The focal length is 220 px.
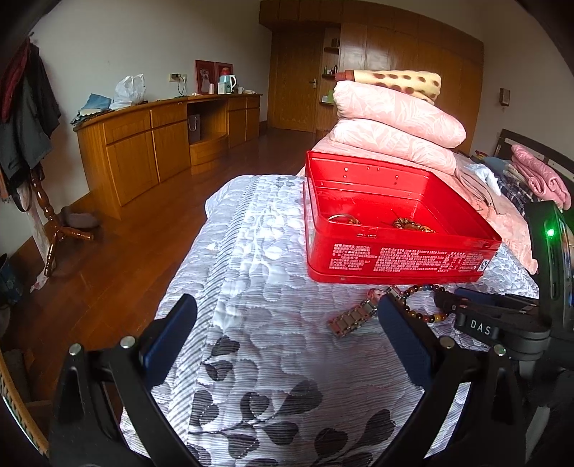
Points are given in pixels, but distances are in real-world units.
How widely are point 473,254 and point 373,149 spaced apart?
83.5 cm

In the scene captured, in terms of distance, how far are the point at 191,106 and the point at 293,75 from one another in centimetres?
247.1

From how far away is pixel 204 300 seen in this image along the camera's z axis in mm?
179

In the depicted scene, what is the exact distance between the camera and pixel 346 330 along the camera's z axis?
0.517 feet

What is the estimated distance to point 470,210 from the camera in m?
0.244

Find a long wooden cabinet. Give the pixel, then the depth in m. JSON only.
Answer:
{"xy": [144, 151], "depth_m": 1.165}

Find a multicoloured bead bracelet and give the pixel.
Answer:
(423,287)

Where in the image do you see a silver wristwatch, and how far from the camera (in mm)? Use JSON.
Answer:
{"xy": [353, 316], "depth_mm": 164}

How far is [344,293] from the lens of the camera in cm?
20.0

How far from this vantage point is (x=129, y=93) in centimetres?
93.0

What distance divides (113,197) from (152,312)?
86.7cm

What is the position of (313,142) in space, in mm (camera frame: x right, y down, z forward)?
(357, -1334, 2966)

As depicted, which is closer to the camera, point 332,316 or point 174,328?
point 174,328

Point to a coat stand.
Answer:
[47, 216]

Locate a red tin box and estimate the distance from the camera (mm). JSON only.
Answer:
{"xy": [398, 259], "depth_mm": 188}

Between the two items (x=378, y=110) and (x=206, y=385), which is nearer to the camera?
(x=206, y=385)

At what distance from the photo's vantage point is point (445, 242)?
6.86 inches

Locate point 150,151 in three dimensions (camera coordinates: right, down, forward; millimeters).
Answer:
(-945, -581, 1220)

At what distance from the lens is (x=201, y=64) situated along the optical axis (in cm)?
178.7

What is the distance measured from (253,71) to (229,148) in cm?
183.4

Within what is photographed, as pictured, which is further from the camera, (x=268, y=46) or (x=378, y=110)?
(x=268, y=46)

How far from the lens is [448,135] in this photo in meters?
0.729
